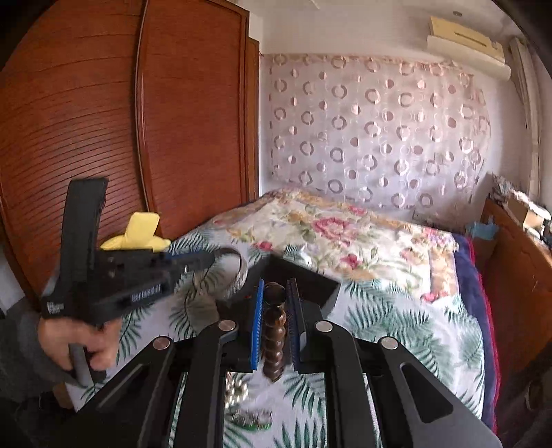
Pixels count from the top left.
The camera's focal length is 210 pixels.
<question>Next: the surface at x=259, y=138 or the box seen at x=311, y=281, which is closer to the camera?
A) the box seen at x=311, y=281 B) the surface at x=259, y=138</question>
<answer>A)</answer>
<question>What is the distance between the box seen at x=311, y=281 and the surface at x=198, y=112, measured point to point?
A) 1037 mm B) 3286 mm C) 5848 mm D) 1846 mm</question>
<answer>A)</answer>
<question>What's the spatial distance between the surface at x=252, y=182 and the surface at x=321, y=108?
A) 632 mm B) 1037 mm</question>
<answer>B)</answer>
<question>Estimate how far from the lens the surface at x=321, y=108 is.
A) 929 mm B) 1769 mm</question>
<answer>B)</answer>
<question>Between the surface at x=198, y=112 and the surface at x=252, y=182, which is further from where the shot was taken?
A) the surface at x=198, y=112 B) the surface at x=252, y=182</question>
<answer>B)</answer>
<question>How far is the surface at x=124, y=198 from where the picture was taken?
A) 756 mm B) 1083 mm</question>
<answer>A)</answer>
